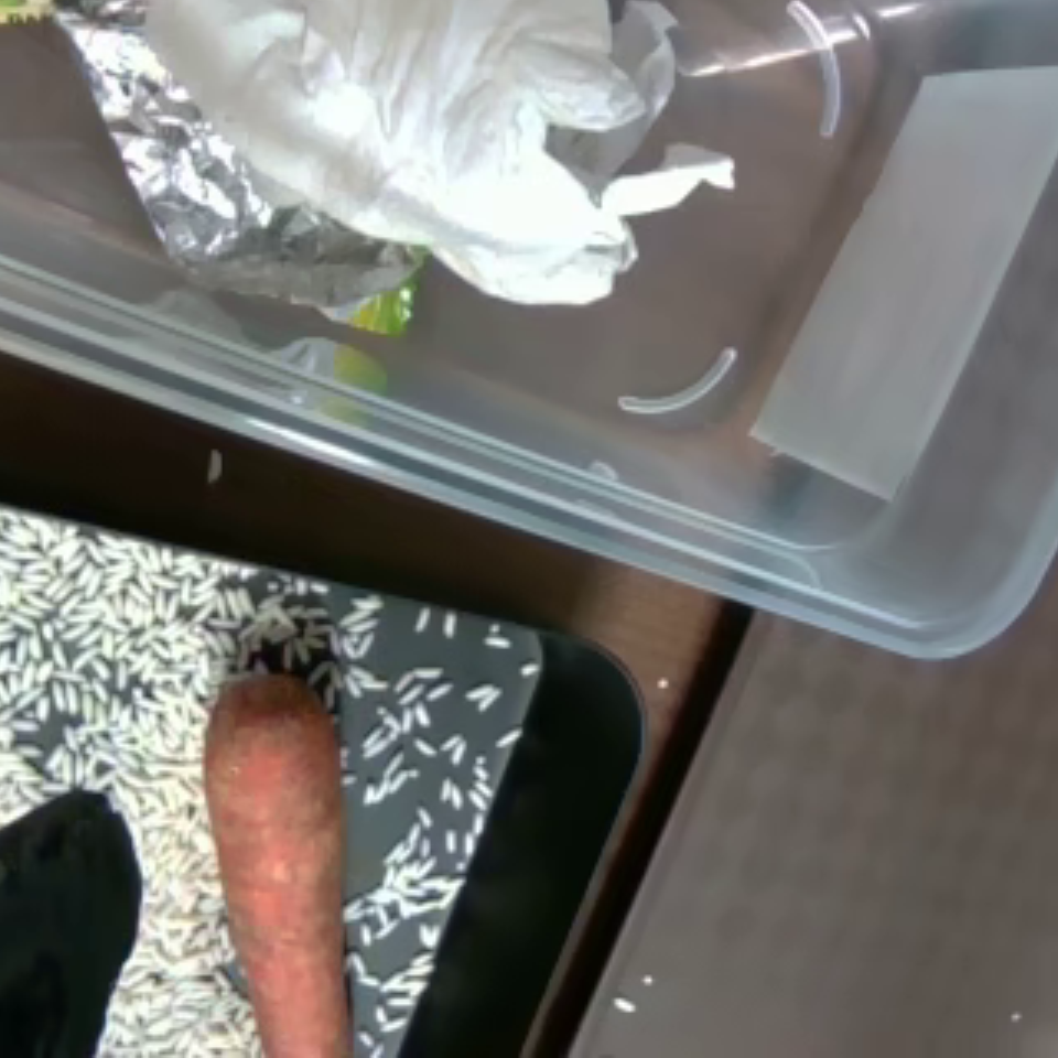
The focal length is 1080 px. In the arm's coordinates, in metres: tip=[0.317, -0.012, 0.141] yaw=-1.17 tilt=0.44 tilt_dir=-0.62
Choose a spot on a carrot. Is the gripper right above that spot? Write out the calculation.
Carrot: at (272, 755)
Going straight down, the gripper lands at: (343, 469)
Offset right in the image ≈ -0.020 m
Offset up in the image ≈ -0.049 m
Image right, in the arm's axes = (cos(yaw), sin(yaw)) = (cos(-1.17), sin(-1.17)) = (0.390, -0.921)
Image up, in the arm's axes = (-sin(yaw), cos(yaw)) = (0.921, 0.390)
Move = offset right × image right + offset up × image up = -0.020 × (0.390, -0.921) + (-0.049) × (0.921, 0.390) = (-0.053, -0.001) m
Goal = tip + move = (0.317, -0.012) + (-0.053, -0.001) = (0.264, -0.013) m
Length of the move = √((-0.053)² + (-0.001)²) = 0.053 m
Lined up (within 0.02 m)? 0.053 ≥ 0.02, so no
